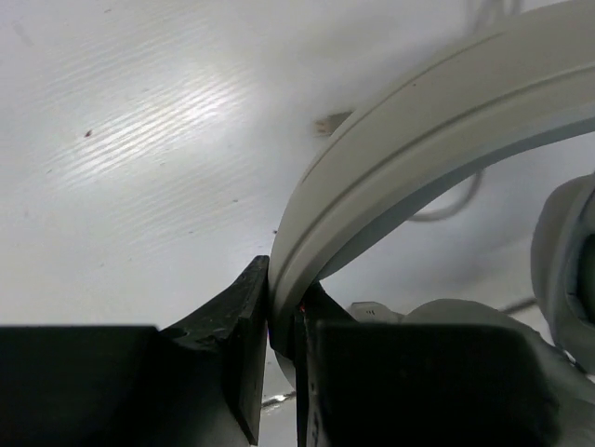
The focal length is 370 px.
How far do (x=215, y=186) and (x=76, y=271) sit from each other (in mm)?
145

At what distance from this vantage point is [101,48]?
0.257 m

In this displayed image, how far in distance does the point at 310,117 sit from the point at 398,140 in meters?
0.214

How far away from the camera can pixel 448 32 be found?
0.271 metres

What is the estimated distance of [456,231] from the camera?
33.2 cm

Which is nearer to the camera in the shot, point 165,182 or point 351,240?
point 351,240

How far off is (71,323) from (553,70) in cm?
38.7

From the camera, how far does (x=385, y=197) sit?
8.1 centimetres

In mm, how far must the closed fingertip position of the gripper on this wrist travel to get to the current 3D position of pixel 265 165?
162

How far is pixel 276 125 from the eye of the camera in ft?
0.937

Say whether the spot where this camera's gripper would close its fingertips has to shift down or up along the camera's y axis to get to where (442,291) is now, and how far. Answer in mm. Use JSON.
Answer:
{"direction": "down", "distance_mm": 45}

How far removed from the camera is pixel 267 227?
0.315 m

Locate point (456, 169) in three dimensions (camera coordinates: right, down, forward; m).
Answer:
(0.033, -0.012, 0.075)

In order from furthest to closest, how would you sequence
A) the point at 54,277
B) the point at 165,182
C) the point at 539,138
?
the point at 54,277, the point at 165,182, the point at 539,138

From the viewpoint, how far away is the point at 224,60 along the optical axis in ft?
0.873

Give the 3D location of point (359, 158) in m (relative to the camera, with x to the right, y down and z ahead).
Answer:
(0.015, -0.017, 0.090)

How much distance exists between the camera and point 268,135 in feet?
0.944

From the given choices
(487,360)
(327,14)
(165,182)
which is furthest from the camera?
(165,182)

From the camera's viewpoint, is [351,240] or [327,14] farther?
[327,14]

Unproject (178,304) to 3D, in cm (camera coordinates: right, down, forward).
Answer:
(-10.9, 7.2, 33.5)

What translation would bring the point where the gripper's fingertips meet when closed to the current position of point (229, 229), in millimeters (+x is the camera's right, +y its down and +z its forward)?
(-52, -14, 164)

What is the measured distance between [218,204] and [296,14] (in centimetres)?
15.5

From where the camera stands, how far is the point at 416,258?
0.338 metres

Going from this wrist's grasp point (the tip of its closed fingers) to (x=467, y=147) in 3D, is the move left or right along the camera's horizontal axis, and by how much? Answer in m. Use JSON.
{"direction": "right", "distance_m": 0.040}

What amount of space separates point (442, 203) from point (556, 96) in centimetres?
26.5

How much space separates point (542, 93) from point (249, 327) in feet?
0.257

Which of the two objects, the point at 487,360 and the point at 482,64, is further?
the point at 482,64
